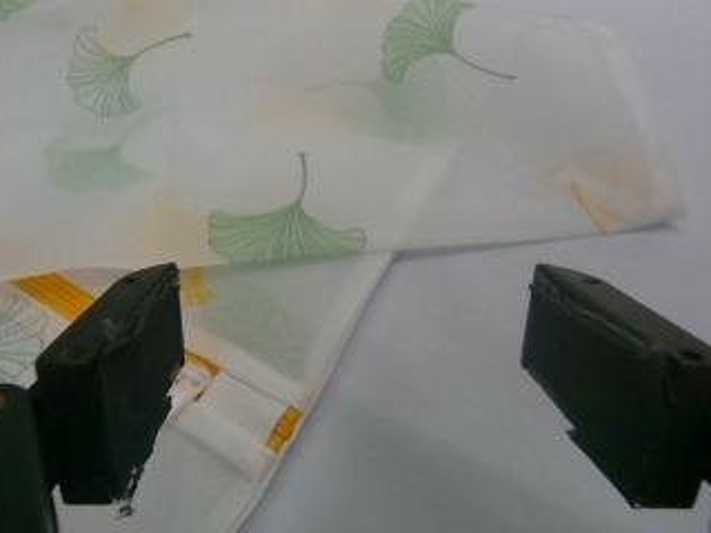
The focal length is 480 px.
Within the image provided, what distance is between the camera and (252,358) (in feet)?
0.483

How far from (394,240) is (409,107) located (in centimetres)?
8.0

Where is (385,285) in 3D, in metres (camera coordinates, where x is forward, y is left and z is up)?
(0.170, -0.010, -0.007)

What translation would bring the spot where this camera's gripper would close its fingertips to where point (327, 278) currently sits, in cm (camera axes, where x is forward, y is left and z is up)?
(5.6, 0.9, 0.2)

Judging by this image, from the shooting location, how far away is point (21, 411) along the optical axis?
58 mm

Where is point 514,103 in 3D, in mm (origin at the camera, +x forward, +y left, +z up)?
(232, -73, 76)

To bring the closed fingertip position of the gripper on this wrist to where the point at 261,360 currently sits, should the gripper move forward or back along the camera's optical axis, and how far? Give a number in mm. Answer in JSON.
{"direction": "forward", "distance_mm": 35}

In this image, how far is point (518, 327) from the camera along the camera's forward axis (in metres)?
0.165

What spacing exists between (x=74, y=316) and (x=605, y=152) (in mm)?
223

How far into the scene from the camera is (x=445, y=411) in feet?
0.476

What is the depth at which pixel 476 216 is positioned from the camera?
193 millimetres

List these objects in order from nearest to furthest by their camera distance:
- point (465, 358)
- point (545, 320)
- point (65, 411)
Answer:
point (65, 411) → point (545, 320) → point (465, 358)

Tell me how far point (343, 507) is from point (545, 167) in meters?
0.158

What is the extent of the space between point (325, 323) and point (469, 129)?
0.119 m

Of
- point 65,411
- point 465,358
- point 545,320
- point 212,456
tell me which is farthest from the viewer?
point 465,358

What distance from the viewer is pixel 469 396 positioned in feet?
0.488

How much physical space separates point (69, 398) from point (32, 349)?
10.4 cm

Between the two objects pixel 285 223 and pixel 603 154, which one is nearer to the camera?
pixel 285 223

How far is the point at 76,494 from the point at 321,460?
77 mm

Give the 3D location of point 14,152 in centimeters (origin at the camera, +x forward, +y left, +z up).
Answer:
(19.5, 14.7, 4.9)

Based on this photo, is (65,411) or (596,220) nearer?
(65,411)

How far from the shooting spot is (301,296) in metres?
0.163

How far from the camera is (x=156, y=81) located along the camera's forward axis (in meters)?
0.222

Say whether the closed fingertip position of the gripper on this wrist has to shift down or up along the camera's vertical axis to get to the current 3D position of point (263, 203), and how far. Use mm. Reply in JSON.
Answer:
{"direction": "up", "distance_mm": 31}

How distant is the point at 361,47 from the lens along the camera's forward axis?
24.1 centimetres

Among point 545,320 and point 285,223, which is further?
point 285,223

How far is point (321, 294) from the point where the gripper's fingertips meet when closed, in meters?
0.053
